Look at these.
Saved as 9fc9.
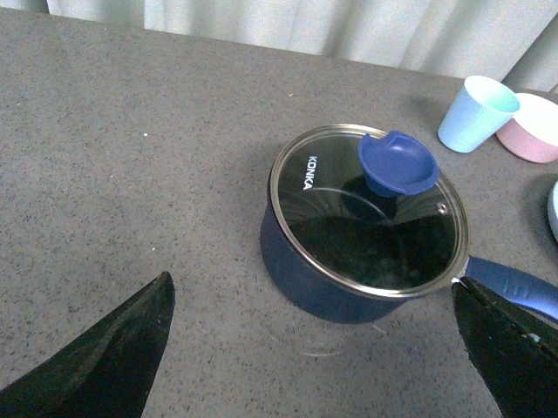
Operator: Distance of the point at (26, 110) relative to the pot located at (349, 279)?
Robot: roughly 0.397 meters
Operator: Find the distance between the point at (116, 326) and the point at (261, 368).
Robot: roughly 0.223 meters
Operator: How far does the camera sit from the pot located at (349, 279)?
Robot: roughly 0.241 meters
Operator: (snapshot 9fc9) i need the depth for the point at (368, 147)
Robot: roughly 0.256 meters
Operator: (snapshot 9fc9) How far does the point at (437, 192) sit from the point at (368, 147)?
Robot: roughly 0.095 meters
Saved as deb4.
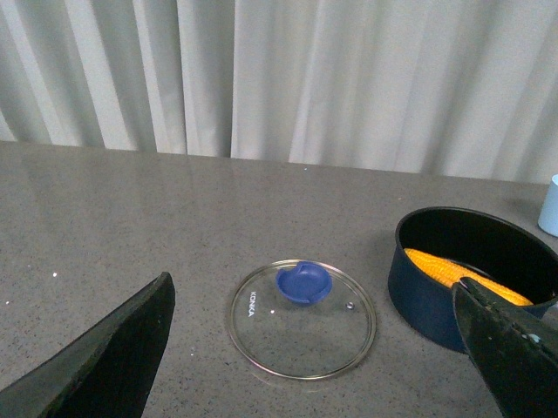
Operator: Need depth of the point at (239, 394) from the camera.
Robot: roughly 0.319 meters
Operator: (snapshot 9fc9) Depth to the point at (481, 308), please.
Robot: roughly 0.087 meters
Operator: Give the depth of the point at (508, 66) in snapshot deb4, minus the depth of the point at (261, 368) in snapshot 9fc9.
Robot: 0.317 meters
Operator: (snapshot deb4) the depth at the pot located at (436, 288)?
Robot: roughly 0.336 meters
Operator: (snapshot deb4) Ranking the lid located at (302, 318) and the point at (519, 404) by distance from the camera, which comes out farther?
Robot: the lid located at (302, 318)
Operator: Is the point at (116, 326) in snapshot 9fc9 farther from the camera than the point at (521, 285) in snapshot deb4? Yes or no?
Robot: no
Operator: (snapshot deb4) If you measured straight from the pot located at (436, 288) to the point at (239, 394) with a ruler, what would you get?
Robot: roughly 0.212 meters
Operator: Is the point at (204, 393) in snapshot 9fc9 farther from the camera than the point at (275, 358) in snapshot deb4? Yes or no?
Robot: no
